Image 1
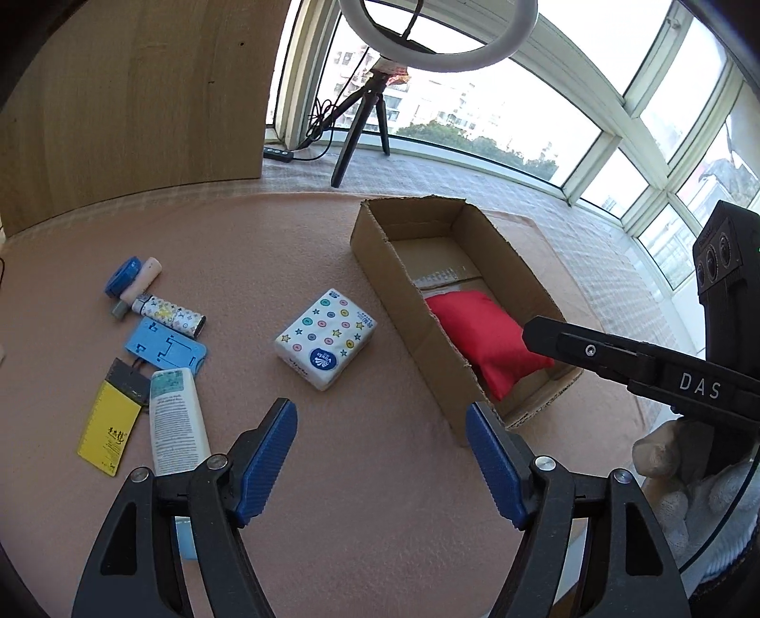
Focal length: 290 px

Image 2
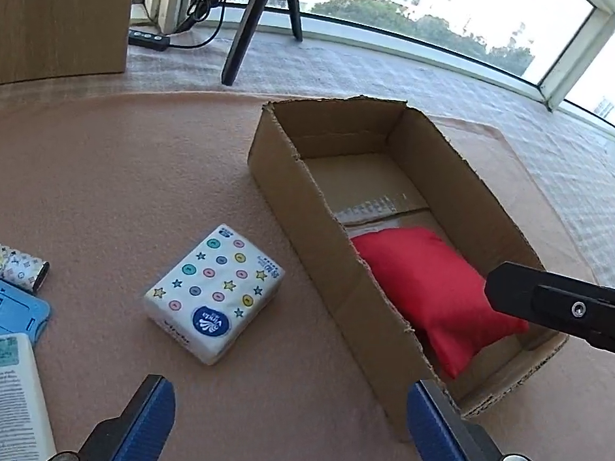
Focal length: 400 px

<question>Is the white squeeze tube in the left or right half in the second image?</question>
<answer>left</answer>
